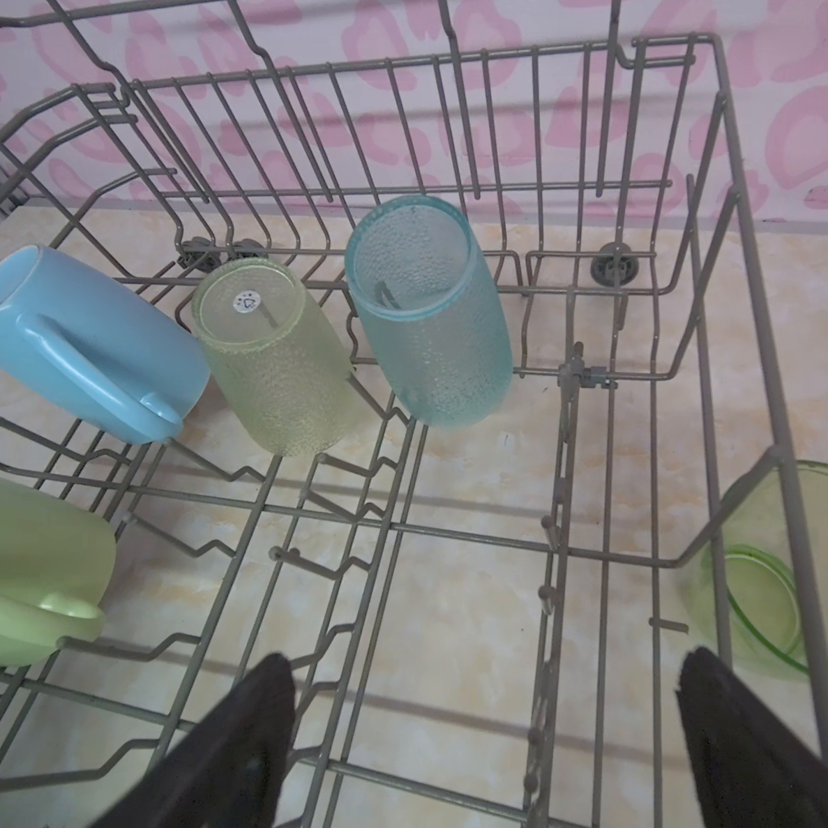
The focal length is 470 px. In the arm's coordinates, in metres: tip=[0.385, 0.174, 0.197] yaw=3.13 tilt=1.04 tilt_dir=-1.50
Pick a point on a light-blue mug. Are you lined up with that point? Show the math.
Light-blue mug: at (77, 337)
Going straight down, the gripper lands at: (525, 712)
Error right in the image ≈ -0.231 m
Error up in the image ≈ 0.164 m
Image right, in the arm's axes = (cos(yaw), sin(yaw)) = (cos(3.13), sin(3.13)) = (-1.000, 0.012)
Image up, in the arm's axes = (-sin(yaw), cos(yaw)) = (-0.012, -1.000)
Move = error right × image right + error up × image up = -0.231 × (-1.000, 0.012) + 0.164 × (-0.012, -1.000) = (0.229, -0.167) m
Target = tip + move = (0.385, 0.174) + (0.229, -0.167) = (0.614, 0.007) m
Length of the move = √(0.229² + (-0.167)²) = 0.283 m
Lined up (within 0.02 m)? 0.283 ≥ 0.02, so no
